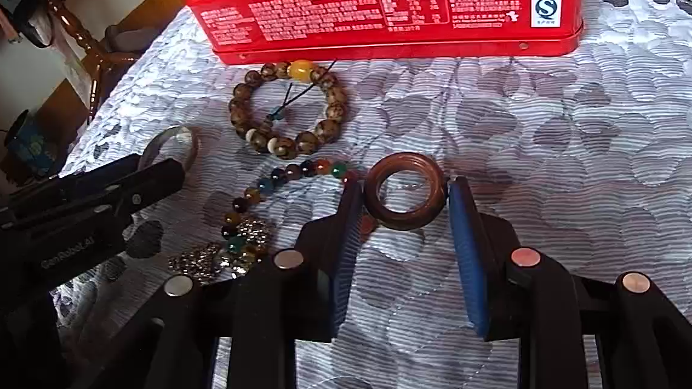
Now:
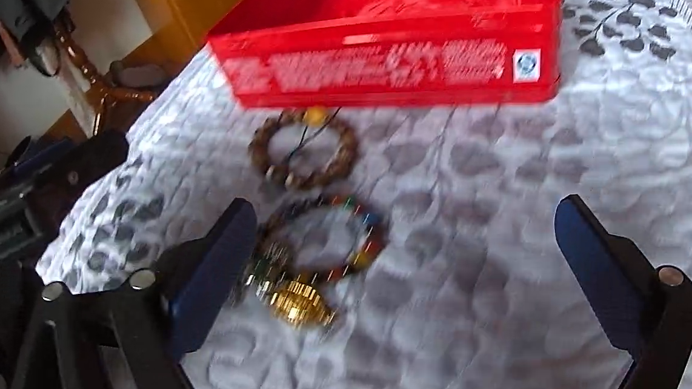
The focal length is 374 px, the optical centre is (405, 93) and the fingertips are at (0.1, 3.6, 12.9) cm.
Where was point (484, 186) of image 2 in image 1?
[497, 152]
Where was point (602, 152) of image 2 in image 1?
[632, 115]
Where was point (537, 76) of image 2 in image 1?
[557, 23]
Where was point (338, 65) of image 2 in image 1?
[326, 10]
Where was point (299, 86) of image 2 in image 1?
[284, 34]
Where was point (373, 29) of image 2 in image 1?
out of view
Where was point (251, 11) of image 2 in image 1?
out of view
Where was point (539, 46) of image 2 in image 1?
out of view
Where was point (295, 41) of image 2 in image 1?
out of view
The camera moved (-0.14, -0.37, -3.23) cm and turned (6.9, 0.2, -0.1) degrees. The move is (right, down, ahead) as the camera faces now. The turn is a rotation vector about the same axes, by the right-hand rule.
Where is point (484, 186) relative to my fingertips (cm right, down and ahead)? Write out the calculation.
Match in image 1: (497, 152)
Lens distortion: small
With the camera's turn undone = (497, 152) rotated by (-6.9, -0.2, 0.1) degrees = (498, 199)
Disparity in x = 498 − 484 = 14 px
Pixels from centre = 498 − 405 = 93 px
Depth = (focal length × move right − pixels from centre × move ahead) / disparity = (374 × (-0.14) − 93 × (-3.23)) / 14 = (-52.36 − (-300.39)) / 14 = 248.03 / 14 = 17.7 cm
Right of the camera ≈ 3.9 cm
Down from the camera ≈ 4.6 cm
Offset = (right, down, depth) − fingertips = (3.9, 4.6, 17.7) − (0.1, 3.6, 12.9) = (3.8, 1.0, 4.8) cm
Between the fingers? no
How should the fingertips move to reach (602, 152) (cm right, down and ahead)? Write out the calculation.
Match in image 1: (632, 115)
Lens distortion: too large to triangulate
Depth by eye ≈ 18.3 cm
Right of the camera ≈ 10.8 cm
Down from the camera ≈ 3.3 cm
Offset = (right, down, depth) − fingertips = (10.8, 3.3, 18.3) − (0.1, 3.6, 12.9) = (10.7, -0.3, 5.4) cm
Between the fingers? no
